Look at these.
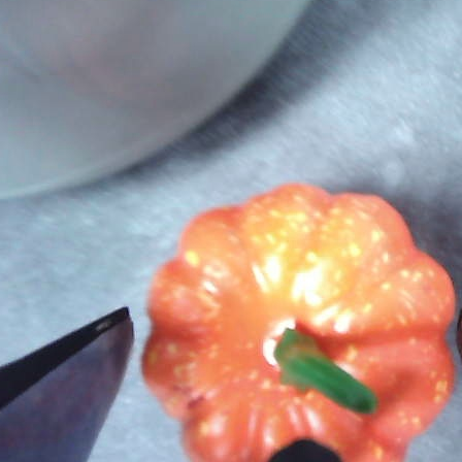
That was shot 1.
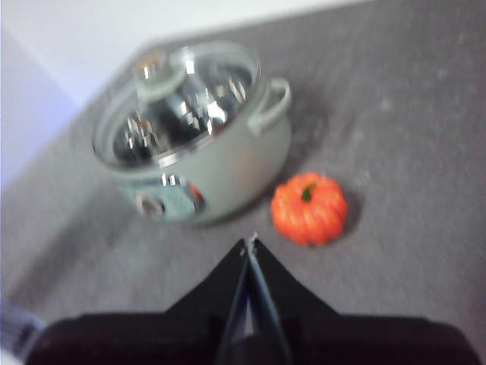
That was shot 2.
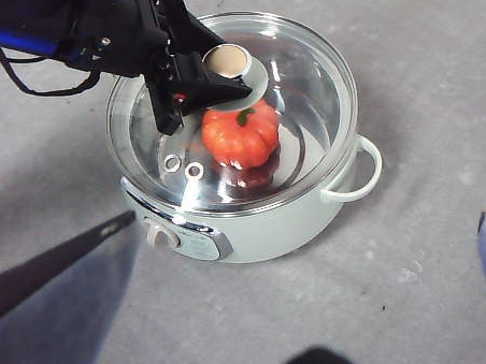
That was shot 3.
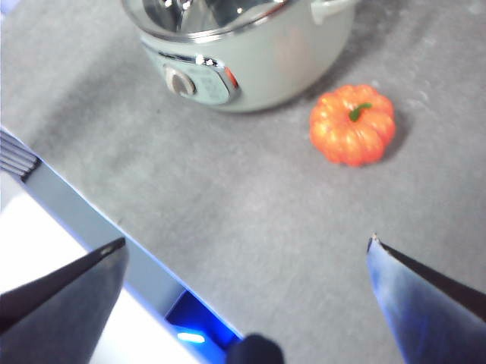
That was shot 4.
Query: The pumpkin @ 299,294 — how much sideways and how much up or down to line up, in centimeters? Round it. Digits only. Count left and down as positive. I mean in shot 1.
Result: (0, -2)
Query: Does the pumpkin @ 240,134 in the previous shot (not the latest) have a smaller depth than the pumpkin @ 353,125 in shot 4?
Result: no
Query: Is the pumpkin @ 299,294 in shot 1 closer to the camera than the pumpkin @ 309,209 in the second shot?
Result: yes
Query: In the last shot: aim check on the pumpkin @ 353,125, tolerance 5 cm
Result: no
